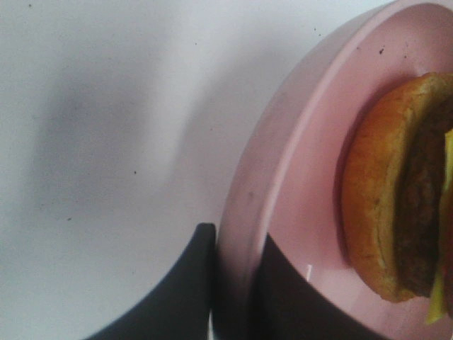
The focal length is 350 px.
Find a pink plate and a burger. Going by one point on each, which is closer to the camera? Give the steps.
Pink plate: at (267, 205), depth ≈ 8.6 cm
Burger: at (397, 187), depth ≈ 14.4 cm
Comparison: 8.6 < 14.4
Answer: pink plate
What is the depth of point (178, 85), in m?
0.163
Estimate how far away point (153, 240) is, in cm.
16.3
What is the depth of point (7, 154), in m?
0.125
